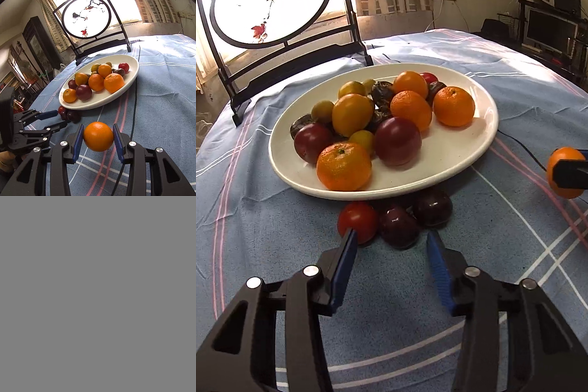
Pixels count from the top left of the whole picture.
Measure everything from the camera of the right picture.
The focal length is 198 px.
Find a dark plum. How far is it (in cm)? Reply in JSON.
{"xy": [398, 227], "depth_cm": 12.2}
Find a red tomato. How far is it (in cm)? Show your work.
Location: (358, 221)
Edge pixels: (339, 213), (377, 230)
Size in the image = sqrt((377 - 339)^2 + (230 - 213)^2) = 42 px
Actual size ≈ 2.9 cm
Depth = focal length * actual size / size in the image = 198 * 2.9 / 42 = 13.7 cm
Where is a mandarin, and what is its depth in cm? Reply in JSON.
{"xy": [453, 106], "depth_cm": 17.5}
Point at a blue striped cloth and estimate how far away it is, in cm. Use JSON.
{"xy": [266, 218], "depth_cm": 16.0}
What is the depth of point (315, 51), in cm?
37.9
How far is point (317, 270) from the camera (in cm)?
7.5
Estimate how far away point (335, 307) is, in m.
0.06
